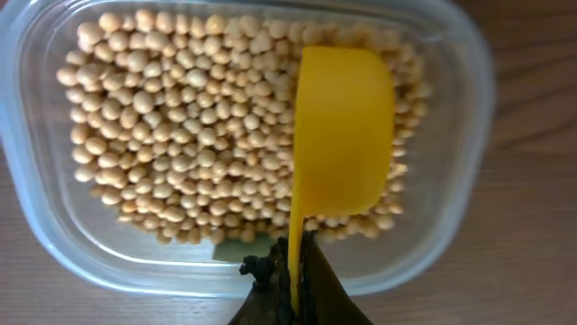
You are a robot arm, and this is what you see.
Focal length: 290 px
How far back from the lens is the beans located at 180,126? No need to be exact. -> Depth: 11 centimetres.
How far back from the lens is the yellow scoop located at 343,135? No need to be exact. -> Depth: 9 centimetres.
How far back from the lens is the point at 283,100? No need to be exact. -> Depth: 11 centimetres.
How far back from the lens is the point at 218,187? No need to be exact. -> Depth: 12 centimetres.
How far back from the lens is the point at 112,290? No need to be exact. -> Depth: 21 centimetres.
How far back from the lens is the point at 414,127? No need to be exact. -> Depth: 12 centimetres.
